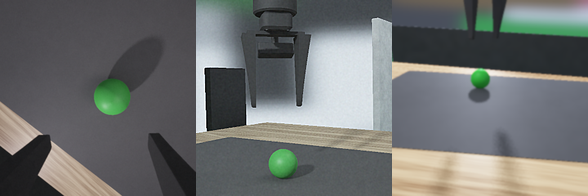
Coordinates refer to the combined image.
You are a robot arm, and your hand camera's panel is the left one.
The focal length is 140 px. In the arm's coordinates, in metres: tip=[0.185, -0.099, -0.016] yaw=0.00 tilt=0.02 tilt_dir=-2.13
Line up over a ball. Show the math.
Ball: at (112, 96)
Spot straight below the gripper: (105, 103)
Offset right in the image ~ 0.009 m
Offset up in the image ~ 0.009 m
Image right, in the arm's axes = (cos(yaw), sin(yaw)) = (cos(0.00), sin(0.00)) = (1.000, 0.000)
Image up, in the arm's axes = (-sin(yaw), cos(yaw)) = (0.000, 1.000)
Move = offset right * image right + offset up * image up = 0.009 * (1.000, 0.000) + 0.009 * (0.000, 1.000) = (0.009, 0.009) m
New position = tip + move = (0.185, -0.099) + (0.009, 0.009) = (0.194, -0.090) m
Length of the move = sqrt(0.009**2 + 0.009**2) = 0.013 m
Lined up already (within 0.02 m)? 0.013 < 0.02, so yes
